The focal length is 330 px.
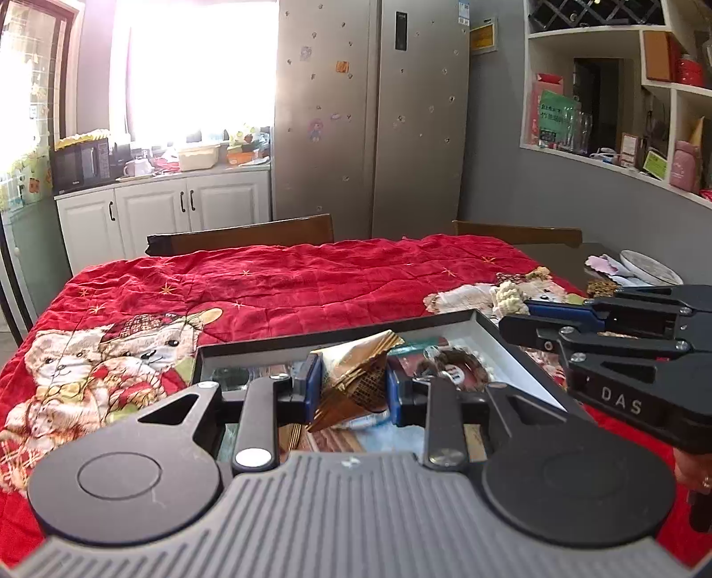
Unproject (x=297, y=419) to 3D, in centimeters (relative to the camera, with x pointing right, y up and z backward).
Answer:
(-1.8, -4.5, -10.2)

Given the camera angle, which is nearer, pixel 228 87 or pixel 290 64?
pixel 290 64

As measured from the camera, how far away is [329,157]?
53.18 inches

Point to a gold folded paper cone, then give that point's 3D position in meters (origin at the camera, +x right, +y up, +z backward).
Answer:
[357,377], at (0.002, -0.040, -0.136)

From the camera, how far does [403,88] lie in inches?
50.55

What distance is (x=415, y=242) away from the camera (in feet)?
2.227

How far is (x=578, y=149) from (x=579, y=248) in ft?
1.710

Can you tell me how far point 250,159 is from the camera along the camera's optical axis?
5.619 ft

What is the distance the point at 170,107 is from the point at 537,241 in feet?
7.214

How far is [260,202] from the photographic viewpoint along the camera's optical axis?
5.556 ft

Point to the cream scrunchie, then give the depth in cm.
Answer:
[508, 295], 19.3 cm

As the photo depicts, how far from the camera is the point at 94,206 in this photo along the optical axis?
1.421 metres

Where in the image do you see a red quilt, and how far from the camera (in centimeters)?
(284,284), 49.8 centimeters

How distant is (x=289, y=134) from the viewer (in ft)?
4.156

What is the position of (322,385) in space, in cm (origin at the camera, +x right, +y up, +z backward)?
(-1.2, -4.4, -13.5)

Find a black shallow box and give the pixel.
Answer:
(339, 339)

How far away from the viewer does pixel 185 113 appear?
5.780ft

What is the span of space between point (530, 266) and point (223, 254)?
1.935ft

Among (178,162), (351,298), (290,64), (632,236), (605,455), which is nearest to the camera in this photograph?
(605,455)

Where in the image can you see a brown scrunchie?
[453,366]

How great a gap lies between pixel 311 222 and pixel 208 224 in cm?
111.8

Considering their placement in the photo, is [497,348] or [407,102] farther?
[407,102]

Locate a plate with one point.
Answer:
(649, 271)
